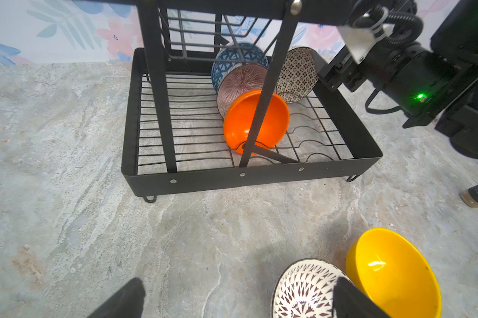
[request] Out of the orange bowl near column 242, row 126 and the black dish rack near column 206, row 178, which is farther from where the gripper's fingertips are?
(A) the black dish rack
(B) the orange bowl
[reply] B
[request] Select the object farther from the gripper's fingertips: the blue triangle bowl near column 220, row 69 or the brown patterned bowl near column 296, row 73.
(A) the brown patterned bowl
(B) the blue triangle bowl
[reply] A
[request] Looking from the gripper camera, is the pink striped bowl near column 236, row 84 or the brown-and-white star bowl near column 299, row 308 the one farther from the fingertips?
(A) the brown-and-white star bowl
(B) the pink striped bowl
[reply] B
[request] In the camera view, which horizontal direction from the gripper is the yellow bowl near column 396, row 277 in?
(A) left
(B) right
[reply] B
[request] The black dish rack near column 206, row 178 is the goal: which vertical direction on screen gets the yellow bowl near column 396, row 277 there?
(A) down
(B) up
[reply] B
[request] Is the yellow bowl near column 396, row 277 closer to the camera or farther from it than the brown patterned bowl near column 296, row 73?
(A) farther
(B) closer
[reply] B
